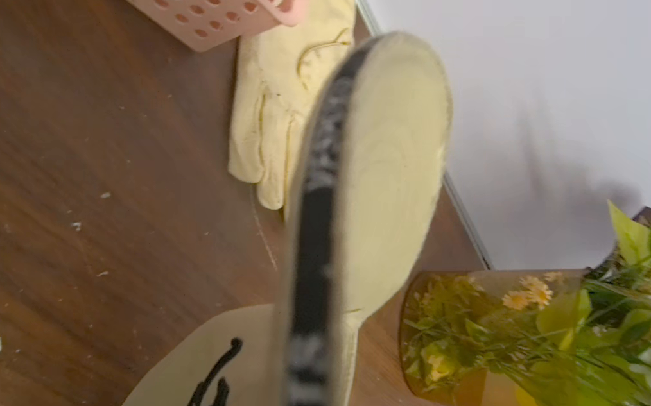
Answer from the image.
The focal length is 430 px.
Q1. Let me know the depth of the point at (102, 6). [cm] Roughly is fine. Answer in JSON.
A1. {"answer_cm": 24}

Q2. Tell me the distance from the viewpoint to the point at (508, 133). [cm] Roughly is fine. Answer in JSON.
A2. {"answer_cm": 55}

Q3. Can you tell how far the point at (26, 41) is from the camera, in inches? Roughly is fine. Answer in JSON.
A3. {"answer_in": 8}

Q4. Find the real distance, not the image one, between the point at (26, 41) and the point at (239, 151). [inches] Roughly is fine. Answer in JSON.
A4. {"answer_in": 6}

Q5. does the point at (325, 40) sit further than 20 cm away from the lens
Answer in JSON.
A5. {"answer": true}

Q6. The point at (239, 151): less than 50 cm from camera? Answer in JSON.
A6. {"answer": true}

